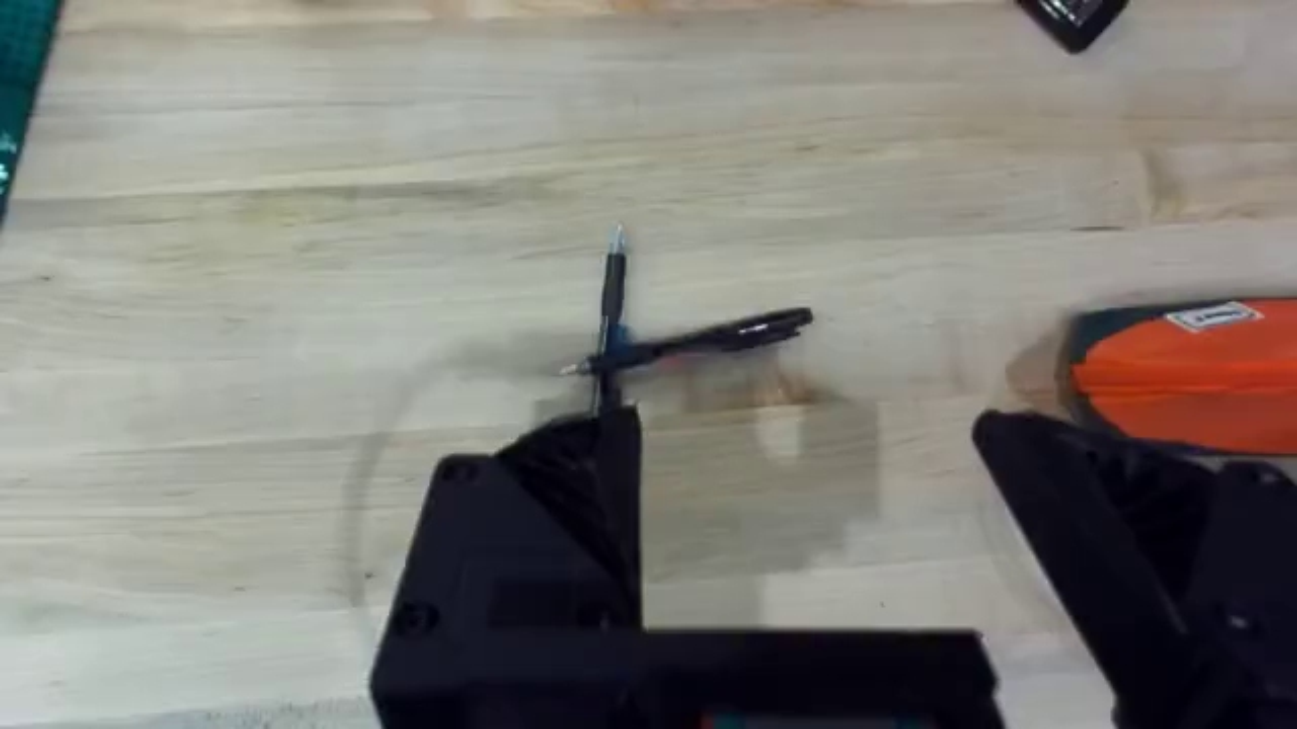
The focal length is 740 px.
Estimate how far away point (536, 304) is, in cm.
40.8
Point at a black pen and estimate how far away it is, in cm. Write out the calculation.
Pixel: (740, 335)
Endpoints: (562, 374), (813, 319)
Apparent span = sqrt((813 - 562)^2 + (374 - 319)^2) = 257 px
True span ≈ 14.3 cm
Distance from the camera = focal length * true span / apparent span = 740 * 14.3 / 257 = 41.2 cm
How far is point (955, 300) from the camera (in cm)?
42.1
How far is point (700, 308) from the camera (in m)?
0.413
